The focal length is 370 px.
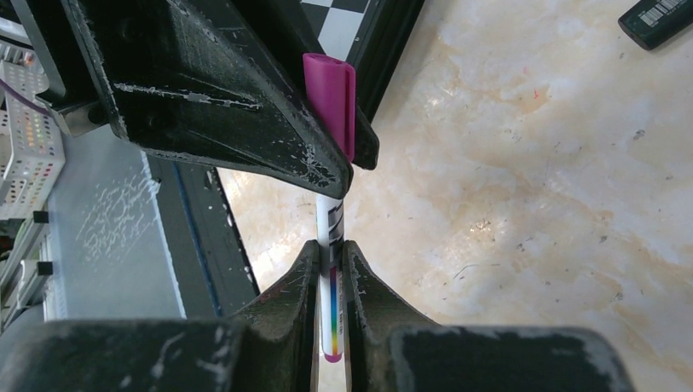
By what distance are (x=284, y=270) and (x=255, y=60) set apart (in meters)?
0.257

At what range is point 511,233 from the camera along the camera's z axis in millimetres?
222

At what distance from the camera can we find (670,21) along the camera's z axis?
17.8cm

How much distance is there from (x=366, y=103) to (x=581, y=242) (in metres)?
0.168

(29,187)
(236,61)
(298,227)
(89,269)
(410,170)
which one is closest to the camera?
(236,61)

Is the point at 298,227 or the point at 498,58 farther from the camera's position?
the point at 298,227

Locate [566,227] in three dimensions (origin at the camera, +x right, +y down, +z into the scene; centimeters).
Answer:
(12.3, 1.8, 20.5)

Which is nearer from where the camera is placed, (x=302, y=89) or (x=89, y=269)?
(x=302, y=89)

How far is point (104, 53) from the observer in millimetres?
108

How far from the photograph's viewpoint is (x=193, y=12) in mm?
95

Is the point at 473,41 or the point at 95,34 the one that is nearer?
the point at 95,34

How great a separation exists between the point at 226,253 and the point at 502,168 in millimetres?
285

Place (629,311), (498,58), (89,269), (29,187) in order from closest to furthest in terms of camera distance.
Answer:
(629,311) < (498,58) < (89,269) < (29,187)

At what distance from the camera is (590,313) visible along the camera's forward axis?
194 millimetres

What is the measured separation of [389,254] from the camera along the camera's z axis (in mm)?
271

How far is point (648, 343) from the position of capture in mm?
179

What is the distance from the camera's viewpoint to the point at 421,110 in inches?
10.52

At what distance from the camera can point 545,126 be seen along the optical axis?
217mm

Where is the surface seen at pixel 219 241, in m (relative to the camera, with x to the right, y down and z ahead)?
(-0.138, 0.049, 0.397)

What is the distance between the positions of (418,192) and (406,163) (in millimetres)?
24

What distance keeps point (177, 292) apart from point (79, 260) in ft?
1.081

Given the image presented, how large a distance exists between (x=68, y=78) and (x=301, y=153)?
0.082m

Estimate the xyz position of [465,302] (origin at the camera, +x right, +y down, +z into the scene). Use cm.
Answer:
(7.6, 6.8, 23.4)
